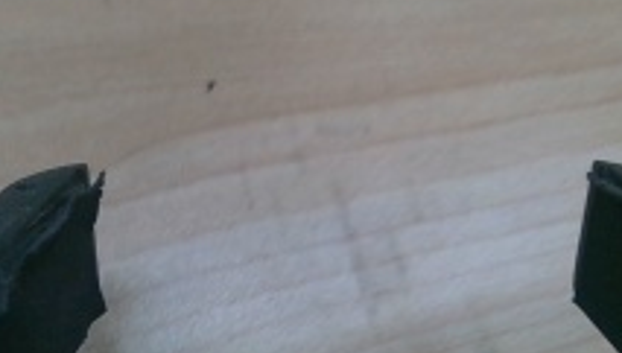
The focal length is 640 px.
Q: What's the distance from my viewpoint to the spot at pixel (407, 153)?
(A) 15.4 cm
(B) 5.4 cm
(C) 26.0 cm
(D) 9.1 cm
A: A
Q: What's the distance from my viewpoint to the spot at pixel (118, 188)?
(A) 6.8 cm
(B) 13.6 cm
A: B
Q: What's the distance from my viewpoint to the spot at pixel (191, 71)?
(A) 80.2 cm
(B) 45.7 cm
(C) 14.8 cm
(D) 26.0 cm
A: C
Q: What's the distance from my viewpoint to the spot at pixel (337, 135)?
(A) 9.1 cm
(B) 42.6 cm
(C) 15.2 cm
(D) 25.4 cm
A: C
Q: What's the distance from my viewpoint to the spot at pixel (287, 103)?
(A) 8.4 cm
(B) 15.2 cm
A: B
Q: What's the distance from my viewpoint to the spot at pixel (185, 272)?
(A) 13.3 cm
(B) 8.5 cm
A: A
